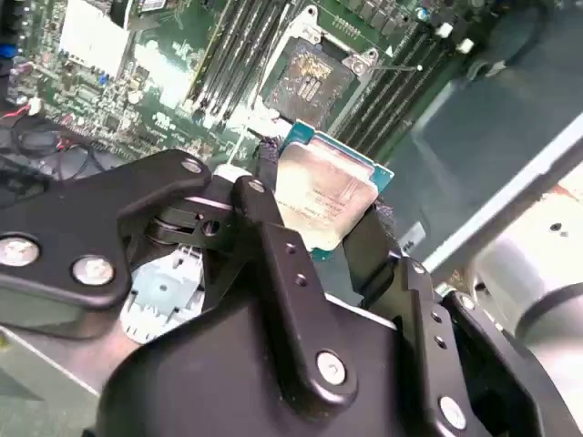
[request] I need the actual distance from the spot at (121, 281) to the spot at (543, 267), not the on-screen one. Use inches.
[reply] about 13.0 in
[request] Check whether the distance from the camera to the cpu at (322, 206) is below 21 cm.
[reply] yes
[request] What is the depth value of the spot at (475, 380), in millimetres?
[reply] about 96 mm
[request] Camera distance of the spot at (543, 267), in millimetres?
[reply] about 292 mm
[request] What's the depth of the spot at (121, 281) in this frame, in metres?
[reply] about 0.062 m
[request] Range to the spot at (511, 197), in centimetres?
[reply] about 19.2 cm
